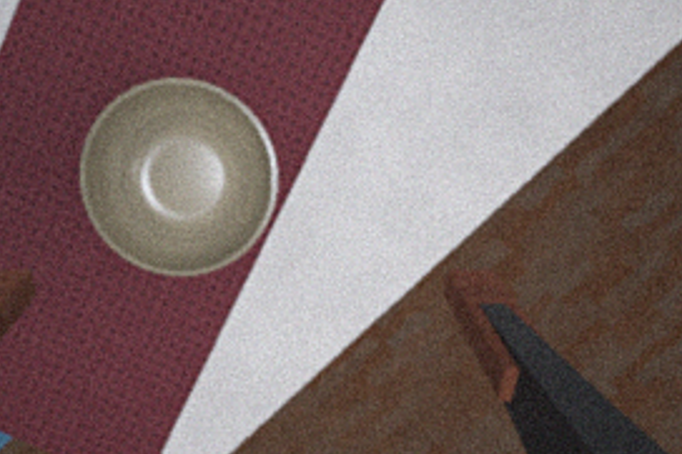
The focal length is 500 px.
Relative to the jaws, the side-to-side position of the bowl at [179, 176] is 6.1 cm to the left.
Depth-wise, along the approach, the bowl at [179, 176] lies in front of the fingers by 22.2 cm.
The arm's lateral step to align the jaws with the spot at pixel [56, 151] is 14.6 cm to the left.
